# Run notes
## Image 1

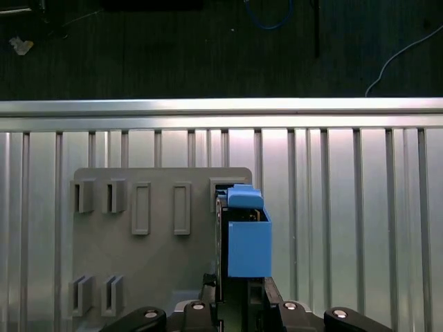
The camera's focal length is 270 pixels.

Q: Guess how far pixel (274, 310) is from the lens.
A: That's 111 mm.
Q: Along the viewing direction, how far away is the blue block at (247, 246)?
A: Somewhere near 122 mm.
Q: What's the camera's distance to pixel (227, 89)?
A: It's 1145 mm away.
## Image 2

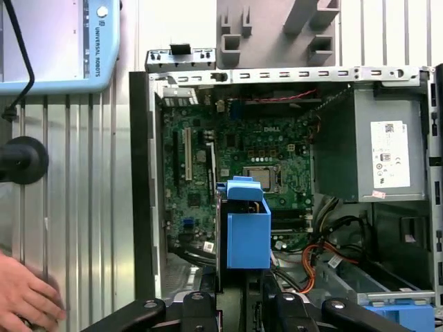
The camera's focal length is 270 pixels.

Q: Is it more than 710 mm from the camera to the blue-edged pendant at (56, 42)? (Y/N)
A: N
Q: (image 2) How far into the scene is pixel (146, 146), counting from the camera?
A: The depth is 301 mm.
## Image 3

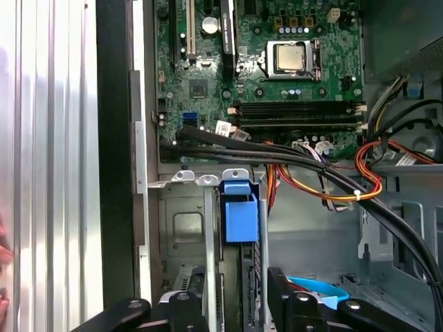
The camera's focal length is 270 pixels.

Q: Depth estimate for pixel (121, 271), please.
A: About 159 mm.
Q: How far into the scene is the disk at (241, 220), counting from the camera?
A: About 178 mm.
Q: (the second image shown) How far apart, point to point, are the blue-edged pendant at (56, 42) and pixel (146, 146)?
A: 301 mm or so.
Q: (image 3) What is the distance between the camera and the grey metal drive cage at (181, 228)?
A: 330 mm.
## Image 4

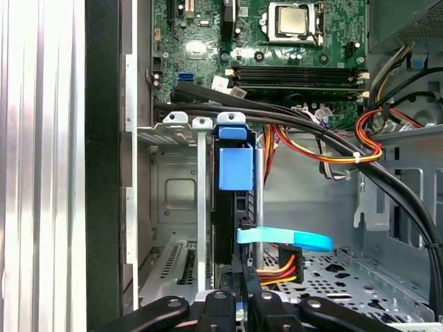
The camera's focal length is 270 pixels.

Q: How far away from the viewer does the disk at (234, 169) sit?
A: Roughly 170 mm from the viewpoint.
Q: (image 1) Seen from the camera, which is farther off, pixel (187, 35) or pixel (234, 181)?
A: Pixel (187, 35) is further away.
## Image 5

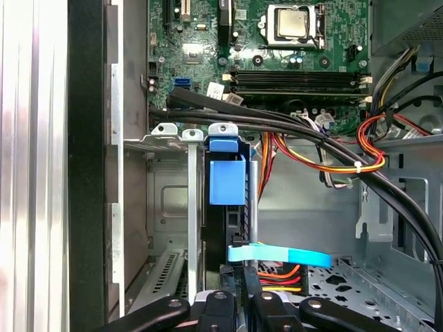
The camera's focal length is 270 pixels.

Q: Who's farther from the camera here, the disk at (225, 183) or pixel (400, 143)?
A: Pixel (400, 143) lies farther out.
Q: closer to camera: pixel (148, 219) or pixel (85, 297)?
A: Pixel (85, 297) is closest.
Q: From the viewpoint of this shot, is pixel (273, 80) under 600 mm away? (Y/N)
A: Y
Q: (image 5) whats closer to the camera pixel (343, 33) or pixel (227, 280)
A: That's pixel (227, 280).
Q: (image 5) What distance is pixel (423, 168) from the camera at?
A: Roughly 227 mm.
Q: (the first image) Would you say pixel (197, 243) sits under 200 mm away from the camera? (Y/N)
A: N
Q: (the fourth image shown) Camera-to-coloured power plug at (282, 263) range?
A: About 180 mm.
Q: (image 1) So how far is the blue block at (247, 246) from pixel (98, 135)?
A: Looks like 266 mm.
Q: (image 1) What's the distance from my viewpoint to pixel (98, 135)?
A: Its depth is about 323 mm.
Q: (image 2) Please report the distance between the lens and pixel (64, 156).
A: 472 mm.
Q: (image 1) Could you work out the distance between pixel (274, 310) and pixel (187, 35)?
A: ~1220 mm
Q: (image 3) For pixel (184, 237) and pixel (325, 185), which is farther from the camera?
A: Pixel (184, 237) is deeper.
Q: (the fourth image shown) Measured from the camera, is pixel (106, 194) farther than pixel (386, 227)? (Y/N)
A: N
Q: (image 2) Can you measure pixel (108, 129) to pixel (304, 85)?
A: Looks like 335 mm.
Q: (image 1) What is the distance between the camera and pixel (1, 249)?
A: Maybe 319 mm.
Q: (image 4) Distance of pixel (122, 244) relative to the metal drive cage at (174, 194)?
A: Approximately 169 mm.
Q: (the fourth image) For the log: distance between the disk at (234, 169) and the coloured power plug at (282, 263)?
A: roughly 70 mm
